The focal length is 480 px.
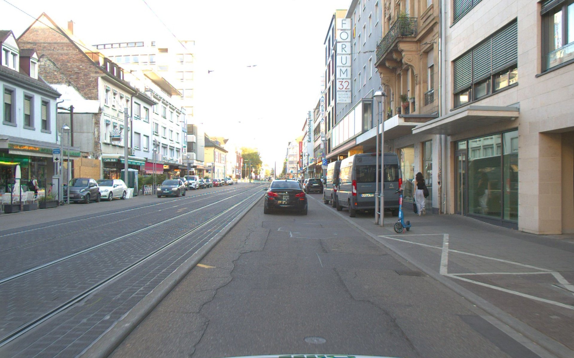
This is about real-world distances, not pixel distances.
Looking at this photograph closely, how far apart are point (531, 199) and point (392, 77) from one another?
1647 cm

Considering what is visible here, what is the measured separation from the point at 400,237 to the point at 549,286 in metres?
6.16

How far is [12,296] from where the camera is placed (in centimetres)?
601

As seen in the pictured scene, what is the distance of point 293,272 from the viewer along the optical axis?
8.19 m

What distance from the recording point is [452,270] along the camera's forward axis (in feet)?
27.6

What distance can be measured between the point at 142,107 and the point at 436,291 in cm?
5423

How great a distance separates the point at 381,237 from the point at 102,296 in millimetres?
8769

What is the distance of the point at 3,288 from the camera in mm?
6443

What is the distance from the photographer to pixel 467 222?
16.8 metres

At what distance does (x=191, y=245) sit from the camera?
10592 mm

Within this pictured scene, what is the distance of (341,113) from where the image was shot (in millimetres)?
52604

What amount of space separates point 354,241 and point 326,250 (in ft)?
6.33

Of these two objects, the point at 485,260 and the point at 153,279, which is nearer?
the point at 153,279

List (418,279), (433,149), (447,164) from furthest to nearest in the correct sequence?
(433,149) > (447,164) > (418,279)

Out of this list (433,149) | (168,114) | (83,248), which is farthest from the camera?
(168,114)

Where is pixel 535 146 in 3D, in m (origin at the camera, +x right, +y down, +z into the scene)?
(6.56, -0.77, 12.97)

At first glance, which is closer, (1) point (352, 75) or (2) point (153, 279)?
(2) point (153, 279)

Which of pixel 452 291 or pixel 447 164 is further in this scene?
pixel 447 164

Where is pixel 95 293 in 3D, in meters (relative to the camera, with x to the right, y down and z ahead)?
(-2.53, 1.44, 6.22)

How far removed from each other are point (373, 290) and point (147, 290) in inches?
124

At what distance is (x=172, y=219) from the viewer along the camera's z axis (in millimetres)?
17813

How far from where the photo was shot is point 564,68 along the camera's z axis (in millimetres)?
11723

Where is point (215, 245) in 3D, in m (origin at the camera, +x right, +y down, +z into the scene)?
(-1.68, 1.47, 10.63)
